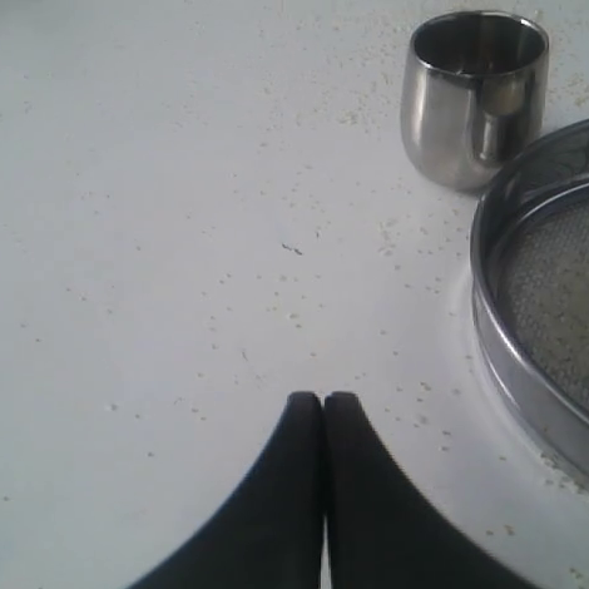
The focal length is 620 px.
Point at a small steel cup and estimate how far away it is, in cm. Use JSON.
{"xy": [478, 63], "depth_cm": 34.0}
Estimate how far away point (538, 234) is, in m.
0.306
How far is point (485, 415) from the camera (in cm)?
24.4
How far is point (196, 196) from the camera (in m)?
0.354
